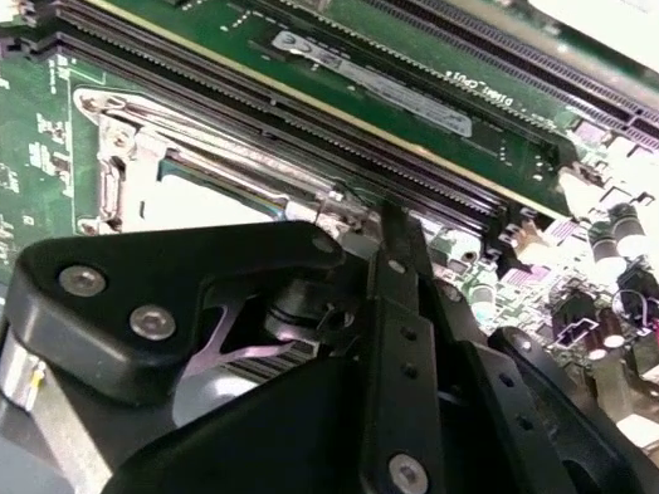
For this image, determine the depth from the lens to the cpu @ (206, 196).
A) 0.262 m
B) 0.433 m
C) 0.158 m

C)

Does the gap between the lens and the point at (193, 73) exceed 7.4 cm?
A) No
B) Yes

B)

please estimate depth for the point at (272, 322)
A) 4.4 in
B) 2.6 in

A)

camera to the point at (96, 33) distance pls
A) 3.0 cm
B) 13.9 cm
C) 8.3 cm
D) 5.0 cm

B)

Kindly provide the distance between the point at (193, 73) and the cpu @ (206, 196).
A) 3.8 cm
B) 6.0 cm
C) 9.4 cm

A)

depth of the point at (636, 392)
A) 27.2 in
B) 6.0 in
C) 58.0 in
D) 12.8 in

B)

